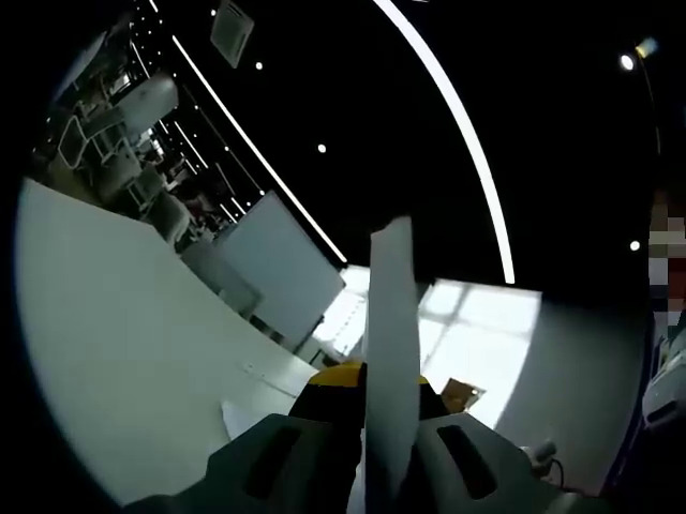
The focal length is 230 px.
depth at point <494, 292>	271cm
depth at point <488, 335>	234cm
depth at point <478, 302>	276cm
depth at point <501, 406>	164cm
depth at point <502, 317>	239cm
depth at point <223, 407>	19cm
